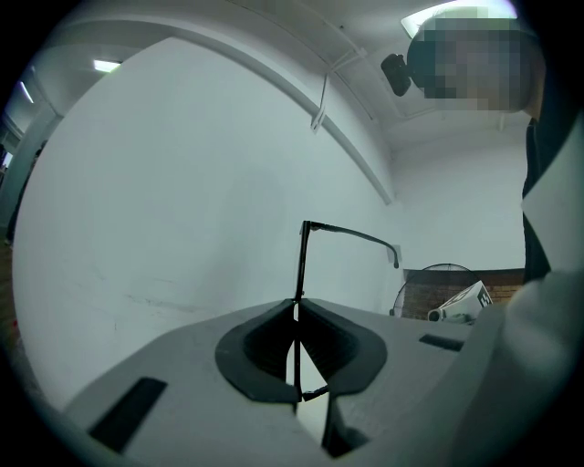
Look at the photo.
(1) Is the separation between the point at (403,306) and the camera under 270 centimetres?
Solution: yes
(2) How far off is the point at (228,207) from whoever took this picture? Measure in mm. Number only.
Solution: 414
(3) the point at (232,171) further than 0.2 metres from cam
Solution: yes
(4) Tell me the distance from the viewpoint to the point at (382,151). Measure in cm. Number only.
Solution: 142.1
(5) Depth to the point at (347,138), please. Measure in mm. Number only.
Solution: 831
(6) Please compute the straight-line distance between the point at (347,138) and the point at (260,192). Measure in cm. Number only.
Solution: 80.7
